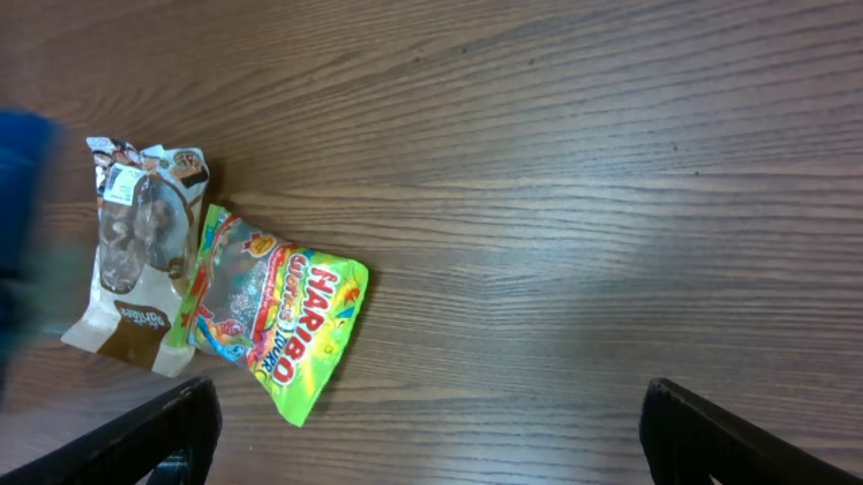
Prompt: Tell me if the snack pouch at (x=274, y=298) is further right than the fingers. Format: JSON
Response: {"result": false}

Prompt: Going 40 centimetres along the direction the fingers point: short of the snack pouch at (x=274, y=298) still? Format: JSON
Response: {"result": false}

